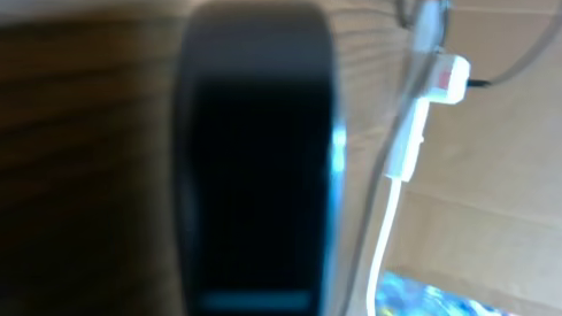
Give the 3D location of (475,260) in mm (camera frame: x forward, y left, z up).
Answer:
(853, -434, -231)

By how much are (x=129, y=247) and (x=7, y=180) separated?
0.117ft

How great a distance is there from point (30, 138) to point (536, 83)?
87.1 centimetres

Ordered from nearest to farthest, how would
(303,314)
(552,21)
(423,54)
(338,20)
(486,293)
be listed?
(303,314) < (338,20) < (423,54) < (552,21) < (486,293)

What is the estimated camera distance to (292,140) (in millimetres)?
52

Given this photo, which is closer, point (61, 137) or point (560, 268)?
point (61, 137)

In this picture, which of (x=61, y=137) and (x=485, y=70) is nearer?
(x=61, y=137)

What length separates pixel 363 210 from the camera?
0.387 metres

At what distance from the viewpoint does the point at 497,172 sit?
2.627 feet

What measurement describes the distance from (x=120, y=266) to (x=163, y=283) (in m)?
0.021

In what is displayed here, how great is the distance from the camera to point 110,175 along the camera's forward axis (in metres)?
0.079

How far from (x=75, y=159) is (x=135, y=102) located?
1.9 centimetres

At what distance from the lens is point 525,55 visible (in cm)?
74.3

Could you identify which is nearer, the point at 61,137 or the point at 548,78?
the point at 61,137

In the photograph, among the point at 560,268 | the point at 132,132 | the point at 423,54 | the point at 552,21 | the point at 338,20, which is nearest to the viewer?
the point at 132,132

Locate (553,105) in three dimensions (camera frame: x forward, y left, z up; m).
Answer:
(0.738, -0.511, 0.098)

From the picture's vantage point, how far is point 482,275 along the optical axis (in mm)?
851

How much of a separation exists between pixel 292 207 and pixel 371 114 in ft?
0.898

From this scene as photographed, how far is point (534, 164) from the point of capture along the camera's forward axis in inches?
30.31

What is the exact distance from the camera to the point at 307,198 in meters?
0.053

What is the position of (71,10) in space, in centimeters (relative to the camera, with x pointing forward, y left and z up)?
(6.4, 3.7, 2.6)

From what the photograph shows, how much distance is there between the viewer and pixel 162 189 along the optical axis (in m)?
0.096

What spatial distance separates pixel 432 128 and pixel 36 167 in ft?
2.817
